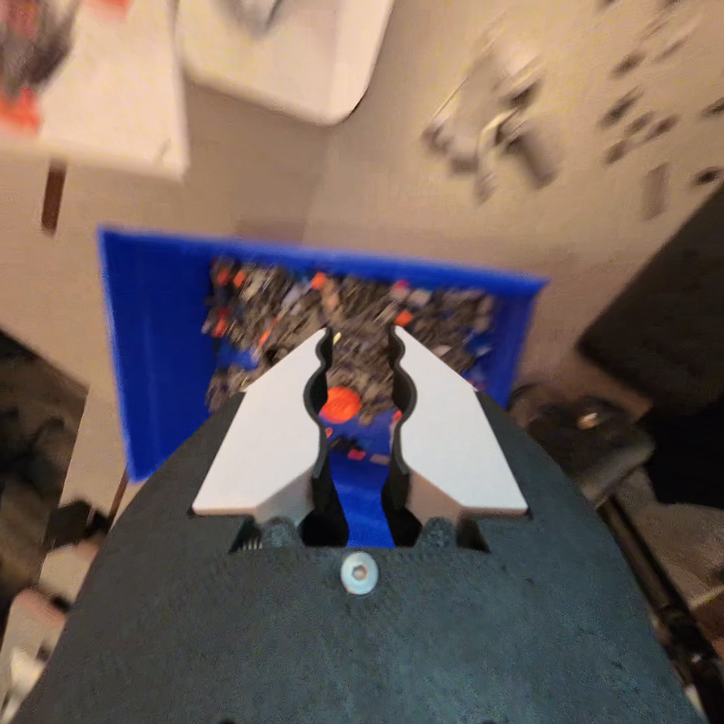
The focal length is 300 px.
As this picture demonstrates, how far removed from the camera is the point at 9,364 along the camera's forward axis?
1.779 meters

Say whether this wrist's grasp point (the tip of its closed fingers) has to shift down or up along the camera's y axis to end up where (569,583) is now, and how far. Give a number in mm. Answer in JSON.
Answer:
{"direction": "down", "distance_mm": 53}

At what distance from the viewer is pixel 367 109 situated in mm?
238

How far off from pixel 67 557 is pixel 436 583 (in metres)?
1.477

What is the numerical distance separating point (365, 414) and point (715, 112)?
1.067 ft

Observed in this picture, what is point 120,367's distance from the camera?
232 millimetres

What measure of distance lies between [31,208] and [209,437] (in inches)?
17.60

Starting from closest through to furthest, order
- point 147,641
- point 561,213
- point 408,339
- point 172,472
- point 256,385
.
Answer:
1. point 147,641
2. point 172,472
3. point 256,385
4. point 408,339
5. point 561,213

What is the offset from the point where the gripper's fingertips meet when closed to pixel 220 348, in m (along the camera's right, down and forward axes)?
(-0.150, 0.001, 0.170)

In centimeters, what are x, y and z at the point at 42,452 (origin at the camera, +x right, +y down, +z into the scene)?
(-201.7, 56.9, 191.5)

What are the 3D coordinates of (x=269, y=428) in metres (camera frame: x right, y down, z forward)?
(-0.025, 0.018, 0.081)

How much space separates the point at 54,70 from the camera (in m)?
0.097

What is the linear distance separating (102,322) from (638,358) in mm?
522

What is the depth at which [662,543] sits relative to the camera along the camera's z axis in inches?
48.00

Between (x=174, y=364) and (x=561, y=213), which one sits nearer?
(x=561, y=213)

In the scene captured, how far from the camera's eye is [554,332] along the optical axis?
0.250 m

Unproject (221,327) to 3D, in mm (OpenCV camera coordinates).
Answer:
(-142, -35, 308)

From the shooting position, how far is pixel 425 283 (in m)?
0.252

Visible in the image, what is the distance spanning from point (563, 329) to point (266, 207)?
0.908 feet

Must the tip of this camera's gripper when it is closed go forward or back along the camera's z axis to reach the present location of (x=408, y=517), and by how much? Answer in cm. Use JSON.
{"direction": "forward", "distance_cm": 8.1}

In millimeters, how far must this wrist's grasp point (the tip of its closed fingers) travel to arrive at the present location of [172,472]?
101

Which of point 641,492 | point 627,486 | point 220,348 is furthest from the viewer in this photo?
point 641,492

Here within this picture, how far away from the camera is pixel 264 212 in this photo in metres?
0.276

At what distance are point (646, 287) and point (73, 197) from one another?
0.525 metres

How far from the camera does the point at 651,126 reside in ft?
0.669

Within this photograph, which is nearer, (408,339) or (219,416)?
(219,416)

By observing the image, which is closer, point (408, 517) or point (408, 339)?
point (408, 339)
